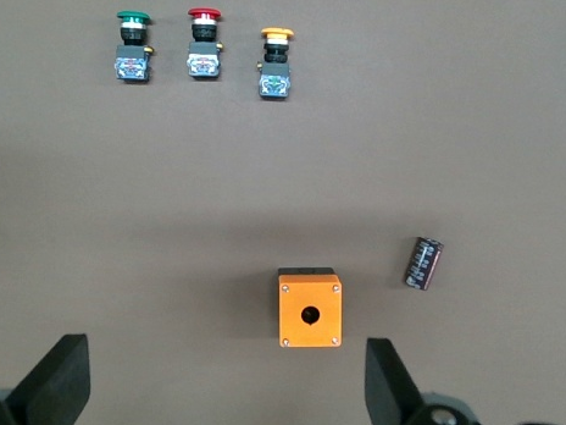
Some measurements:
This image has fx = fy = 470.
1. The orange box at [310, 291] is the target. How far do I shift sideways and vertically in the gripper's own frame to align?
It's 2.7 inches to the right and 4.6 inches down in the gripper's frame.
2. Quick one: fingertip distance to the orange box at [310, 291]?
That's about 15.6 inches.
